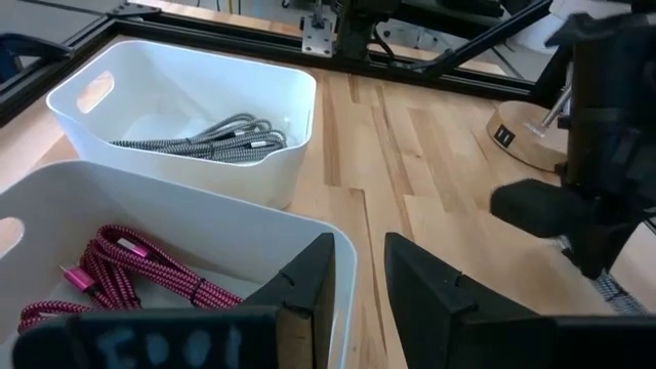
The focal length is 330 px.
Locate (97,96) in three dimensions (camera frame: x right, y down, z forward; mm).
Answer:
(-228, -89, 321)

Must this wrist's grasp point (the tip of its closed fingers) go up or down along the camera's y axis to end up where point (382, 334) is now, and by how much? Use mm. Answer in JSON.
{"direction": "down", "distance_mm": 93}

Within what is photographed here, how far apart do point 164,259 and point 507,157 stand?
1.512ft

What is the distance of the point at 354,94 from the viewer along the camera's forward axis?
533 mm

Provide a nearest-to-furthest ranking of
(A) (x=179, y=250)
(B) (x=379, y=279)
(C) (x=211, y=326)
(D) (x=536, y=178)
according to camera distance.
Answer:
1. (C) (x=211, y=326)
2. (A) (x=179, y=250)
3. (B) (x=379, y=279)
4. (D) (x=536, y=178)

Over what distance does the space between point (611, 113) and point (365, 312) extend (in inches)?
9.31

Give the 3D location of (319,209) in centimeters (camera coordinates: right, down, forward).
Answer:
(-1.2, 2.1, 33.5)

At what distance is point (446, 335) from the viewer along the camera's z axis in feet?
0.203

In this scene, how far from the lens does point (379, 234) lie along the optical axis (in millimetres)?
326

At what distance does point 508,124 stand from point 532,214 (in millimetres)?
279

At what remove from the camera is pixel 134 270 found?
0.226 metres

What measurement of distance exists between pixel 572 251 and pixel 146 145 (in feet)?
1.387

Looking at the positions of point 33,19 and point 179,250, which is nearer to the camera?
point 179,250

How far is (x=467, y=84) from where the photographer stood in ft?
2.000

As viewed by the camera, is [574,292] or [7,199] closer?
[7,199]

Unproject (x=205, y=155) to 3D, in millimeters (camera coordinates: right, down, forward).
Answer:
(-128, -34, 338)

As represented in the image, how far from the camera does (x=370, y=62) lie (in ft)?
1.915

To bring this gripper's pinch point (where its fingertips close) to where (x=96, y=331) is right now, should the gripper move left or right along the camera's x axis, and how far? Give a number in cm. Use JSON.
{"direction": "left", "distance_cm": 3.5}

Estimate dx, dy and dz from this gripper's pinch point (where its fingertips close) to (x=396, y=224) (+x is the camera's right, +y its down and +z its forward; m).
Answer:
(0.057, 0.018, 0.230)

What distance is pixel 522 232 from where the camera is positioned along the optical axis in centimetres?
36.9

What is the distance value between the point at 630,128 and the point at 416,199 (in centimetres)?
19.1

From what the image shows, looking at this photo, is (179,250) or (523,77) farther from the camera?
(523,77)

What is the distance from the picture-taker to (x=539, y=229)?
25.2 centimetres

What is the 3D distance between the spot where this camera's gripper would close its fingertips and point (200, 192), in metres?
0.138

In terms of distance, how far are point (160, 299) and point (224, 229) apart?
0.071m

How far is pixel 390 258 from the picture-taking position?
0.317ft

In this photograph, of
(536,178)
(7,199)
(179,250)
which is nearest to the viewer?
(7,199)
